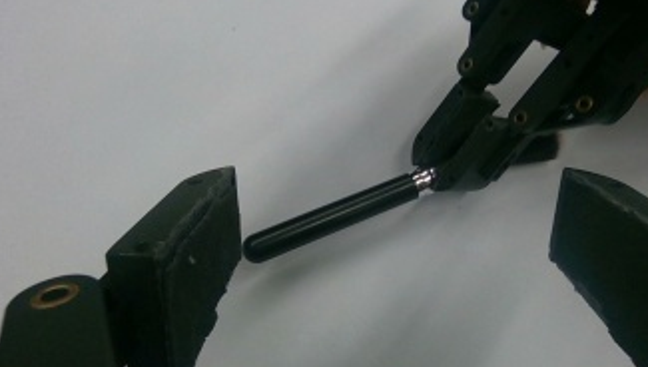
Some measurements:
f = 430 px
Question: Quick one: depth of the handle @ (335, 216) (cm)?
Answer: 18.0

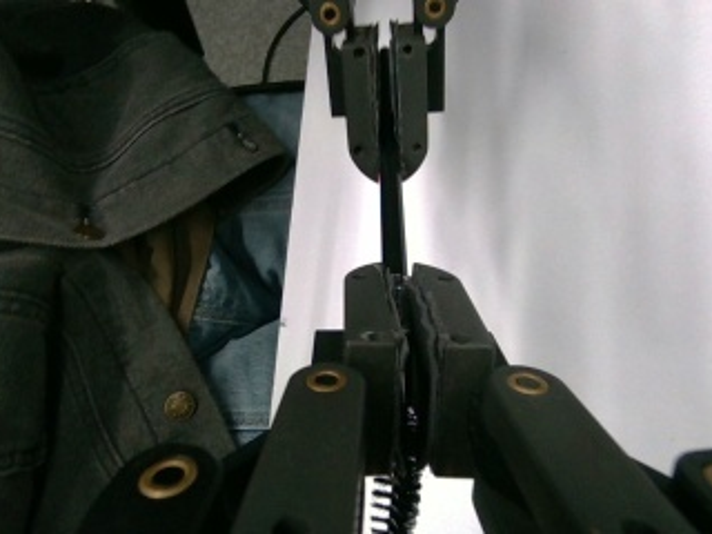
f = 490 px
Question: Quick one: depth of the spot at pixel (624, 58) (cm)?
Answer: 22.1

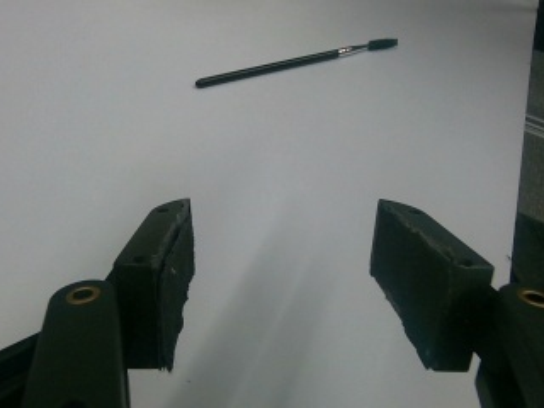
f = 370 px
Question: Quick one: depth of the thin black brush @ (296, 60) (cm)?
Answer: 27.6

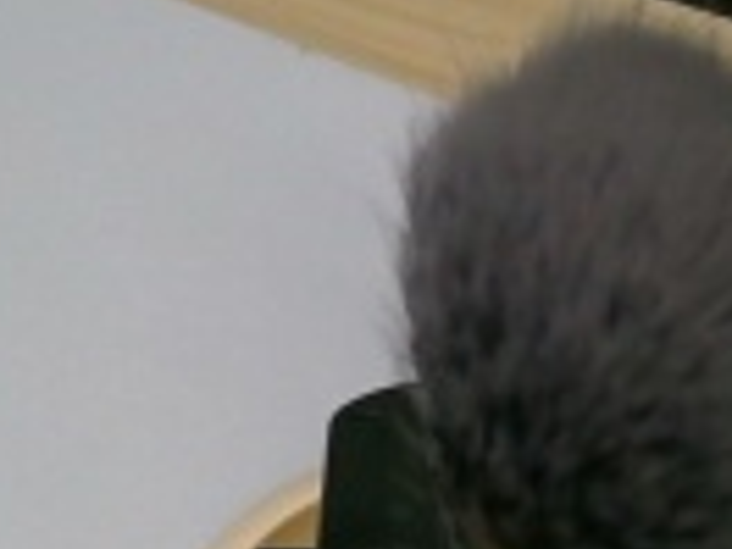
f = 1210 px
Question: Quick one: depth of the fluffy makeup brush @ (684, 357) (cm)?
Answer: 6.2

